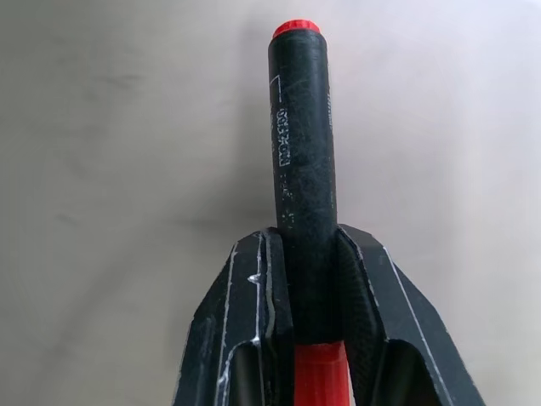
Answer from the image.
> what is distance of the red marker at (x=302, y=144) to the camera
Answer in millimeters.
~88 mm
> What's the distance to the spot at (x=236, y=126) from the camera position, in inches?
~4.3 in
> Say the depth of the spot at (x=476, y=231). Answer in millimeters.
~110 mm
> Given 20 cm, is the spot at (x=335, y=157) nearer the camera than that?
yes
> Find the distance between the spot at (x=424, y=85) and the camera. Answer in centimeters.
~11.2 cm
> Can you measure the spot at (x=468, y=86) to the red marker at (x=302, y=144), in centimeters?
~6.8 cm
